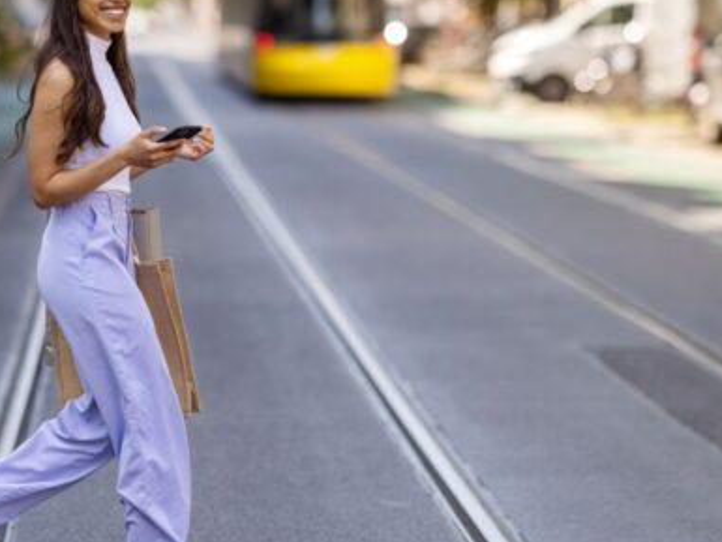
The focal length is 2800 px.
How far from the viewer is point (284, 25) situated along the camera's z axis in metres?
45.6

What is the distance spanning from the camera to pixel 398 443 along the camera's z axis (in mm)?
10646

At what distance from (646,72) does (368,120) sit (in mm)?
4305

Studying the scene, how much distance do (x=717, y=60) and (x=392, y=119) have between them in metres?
8.90

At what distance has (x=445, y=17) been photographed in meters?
70.9

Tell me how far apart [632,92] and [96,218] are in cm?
3775

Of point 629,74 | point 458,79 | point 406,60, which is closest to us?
point 629,74

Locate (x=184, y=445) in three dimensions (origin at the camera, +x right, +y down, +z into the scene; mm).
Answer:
(-458, 453, 7280)

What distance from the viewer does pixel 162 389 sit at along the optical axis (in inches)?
283

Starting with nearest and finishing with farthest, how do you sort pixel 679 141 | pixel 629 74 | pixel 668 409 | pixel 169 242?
pixel 668 409 < pixel 169 242 < pixel 679 141 < pixel 629 74

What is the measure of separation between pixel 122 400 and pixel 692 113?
33.7m

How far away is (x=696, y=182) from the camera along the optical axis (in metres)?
27.6

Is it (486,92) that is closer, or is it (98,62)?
(98,62)

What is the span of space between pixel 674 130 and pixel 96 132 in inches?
1203

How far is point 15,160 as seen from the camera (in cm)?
3144

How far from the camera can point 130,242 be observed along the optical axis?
7288 mm

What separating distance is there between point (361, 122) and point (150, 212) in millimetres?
33373

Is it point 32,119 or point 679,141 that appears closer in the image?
point 32,119

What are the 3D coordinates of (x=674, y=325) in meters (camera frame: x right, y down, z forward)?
(1.64, 0.29, 14.75)

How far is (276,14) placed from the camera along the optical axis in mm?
45690

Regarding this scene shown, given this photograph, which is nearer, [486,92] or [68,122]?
[68,122]

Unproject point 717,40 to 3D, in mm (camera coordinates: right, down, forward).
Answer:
(4510, -2920, 35539)

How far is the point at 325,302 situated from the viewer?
1591cm
